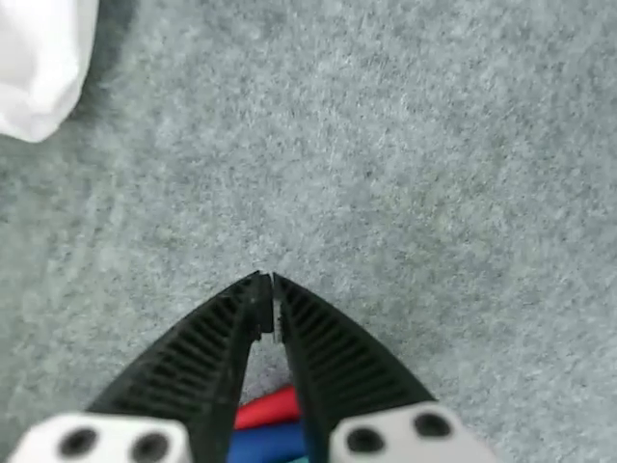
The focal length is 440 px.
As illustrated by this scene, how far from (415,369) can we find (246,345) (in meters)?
0.111

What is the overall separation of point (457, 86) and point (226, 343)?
11.7 cm

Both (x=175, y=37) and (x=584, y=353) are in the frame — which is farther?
(x=584, y=353)

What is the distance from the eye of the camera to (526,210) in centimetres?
17.6

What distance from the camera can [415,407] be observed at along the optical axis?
0.262 feet

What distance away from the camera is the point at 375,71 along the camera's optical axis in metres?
0.148

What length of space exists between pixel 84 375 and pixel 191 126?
0.109m

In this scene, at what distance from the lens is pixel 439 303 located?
185 mm

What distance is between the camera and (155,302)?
168mm

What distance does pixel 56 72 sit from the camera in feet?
0.436

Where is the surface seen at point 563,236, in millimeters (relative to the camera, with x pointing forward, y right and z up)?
(185, 110, -4)

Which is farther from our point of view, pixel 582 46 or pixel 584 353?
pixel 584 353

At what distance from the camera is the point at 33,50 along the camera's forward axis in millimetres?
131

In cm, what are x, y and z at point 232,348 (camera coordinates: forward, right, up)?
(10.0, -1.6, -2.8)

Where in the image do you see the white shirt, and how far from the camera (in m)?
(39, 68), 0.133 m

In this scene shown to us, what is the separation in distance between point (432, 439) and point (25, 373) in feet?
0.537

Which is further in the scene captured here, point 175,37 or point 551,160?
point 551,160

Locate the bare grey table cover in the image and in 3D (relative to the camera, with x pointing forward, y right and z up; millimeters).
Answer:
(405, 145), at (158, 37, 29)

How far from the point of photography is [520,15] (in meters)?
0.150
